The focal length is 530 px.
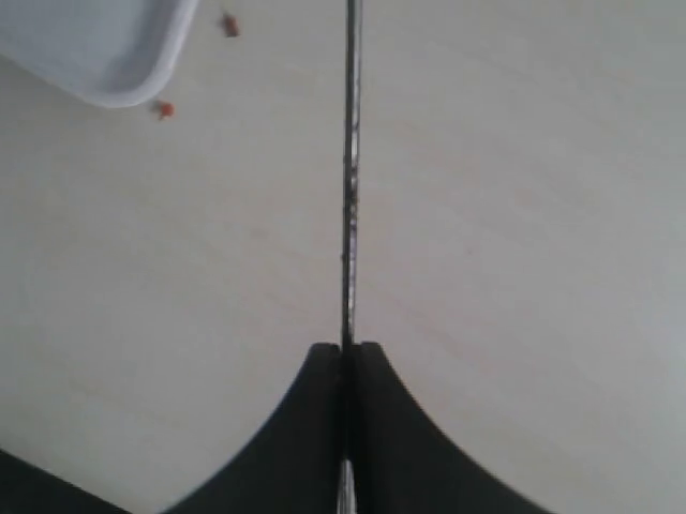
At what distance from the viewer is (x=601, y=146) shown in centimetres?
21.3

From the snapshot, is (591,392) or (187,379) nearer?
(591,392)

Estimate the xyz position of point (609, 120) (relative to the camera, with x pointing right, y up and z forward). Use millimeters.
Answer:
(105, 46, 210)

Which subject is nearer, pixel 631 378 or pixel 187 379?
pixel 631 378

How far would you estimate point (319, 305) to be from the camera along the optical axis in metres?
0.252

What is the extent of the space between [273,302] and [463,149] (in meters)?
0.113

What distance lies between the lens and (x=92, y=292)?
0.874ft

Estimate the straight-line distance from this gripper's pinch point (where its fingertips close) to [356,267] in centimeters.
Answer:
12.4

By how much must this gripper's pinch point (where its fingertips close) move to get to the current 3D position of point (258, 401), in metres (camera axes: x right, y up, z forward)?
(-0.044, -0.052, 0.154)

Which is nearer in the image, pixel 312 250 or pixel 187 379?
pixel 312 250

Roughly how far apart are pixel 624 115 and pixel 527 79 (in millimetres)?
40

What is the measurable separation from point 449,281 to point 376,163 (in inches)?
2.48

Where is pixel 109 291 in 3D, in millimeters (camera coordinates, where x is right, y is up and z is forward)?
(-115, -28, 265)

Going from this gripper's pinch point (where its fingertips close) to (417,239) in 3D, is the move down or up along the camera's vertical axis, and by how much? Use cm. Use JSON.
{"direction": "up", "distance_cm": 3.2}

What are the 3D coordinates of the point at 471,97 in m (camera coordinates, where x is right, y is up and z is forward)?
(0.052, 0.056, 0.214)

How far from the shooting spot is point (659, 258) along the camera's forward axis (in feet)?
0.735

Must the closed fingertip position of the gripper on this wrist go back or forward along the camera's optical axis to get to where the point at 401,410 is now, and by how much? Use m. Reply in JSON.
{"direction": "back", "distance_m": 0.034}

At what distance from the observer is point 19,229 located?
261 millimetres

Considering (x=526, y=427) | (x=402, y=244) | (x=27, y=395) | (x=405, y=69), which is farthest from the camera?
(x=27, y=395)

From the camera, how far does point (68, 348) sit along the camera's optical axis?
279mm

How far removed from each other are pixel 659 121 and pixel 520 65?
0.191ft

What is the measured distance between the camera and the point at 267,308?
256 mm

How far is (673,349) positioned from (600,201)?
77 mm

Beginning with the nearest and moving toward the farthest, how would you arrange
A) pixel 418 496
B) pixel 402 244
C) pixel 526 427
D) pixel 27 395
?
pixel 418 496
pixel 402 244
pixel 526 427
pixel 27 395

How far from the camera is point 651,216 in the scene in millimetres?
219

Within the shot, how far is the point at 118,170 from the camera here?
24.4 cm
